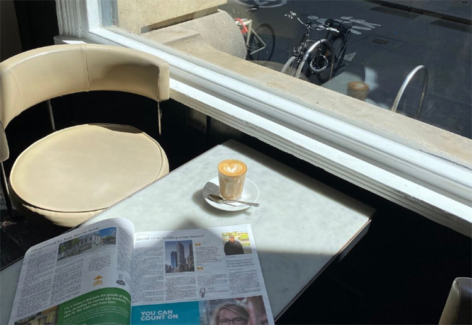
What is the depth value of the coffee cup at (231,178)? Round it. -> 145 cm
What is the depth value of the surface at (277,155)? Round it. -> 172 cm
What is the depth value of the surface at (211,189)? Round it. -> 154 cm
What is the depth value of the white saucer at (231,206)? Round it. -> 148 cm
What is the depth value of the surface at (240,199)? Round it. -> 150 cm
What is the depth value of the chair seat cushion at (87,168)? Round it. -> 175 cm
